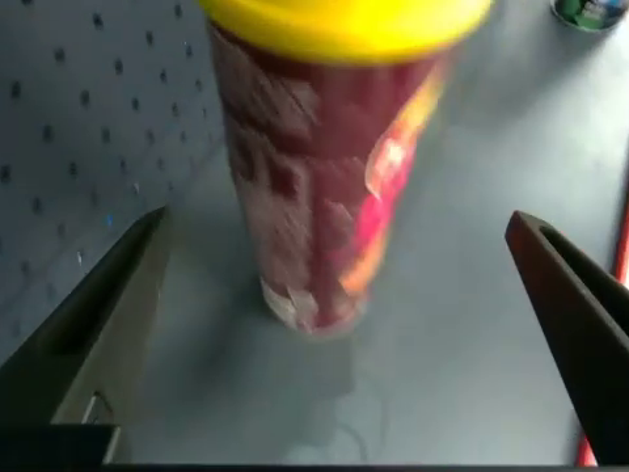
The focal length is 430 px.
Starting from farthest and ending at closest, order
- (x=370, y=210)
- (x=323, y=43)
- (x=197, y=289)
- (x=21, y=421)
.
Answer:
1. (x=197, y=289)
2. (x=370, y=210)
3. (x=323, y=43)
4. (x=21, y=421)

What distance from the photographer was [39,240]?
21.2 cm

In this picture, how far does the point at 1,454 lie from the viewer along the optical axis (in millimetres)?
58

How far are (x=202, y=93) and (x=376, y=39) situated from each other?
0.227 meters

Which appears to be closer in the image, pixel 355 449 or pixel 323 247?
pixel 323 247

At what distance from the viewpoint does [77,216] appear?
229 millimetres

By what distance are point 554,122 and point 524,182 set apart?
7.3cm

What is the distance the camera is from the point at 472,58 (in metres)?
0.388

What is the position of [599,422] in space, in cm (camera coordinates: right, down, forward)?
(5.8, 3.8, 8.8)

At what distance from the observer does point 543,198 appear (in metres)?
0.308

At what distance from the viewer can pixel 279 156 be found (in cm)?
11.8

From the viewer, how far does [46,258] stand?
22.0 cm

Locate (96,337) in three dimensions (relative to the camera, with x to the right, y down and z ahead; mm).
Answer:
(-40, 19, 78)

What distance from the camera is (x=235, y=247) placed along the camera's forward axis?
0.286m

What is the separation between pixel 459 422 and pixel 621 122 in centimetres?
28.3

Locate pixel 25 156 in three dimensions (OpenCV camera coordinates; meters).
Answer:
(-0.128, -0.035, 0.188)

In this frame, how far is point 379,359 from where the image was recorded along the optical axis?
0.816ft

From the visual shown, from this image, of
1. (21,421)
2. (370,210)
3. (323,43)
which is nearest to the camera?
(21,421)

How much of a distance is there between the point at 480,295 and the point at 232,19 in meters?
0.233

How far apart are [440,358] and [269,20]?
0.710ft

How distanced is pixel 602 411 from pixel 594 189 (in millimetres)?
277

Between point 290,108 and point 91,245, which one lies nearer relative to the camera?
point 290,108

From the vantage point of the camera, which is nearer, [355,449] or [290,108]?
[290,108]
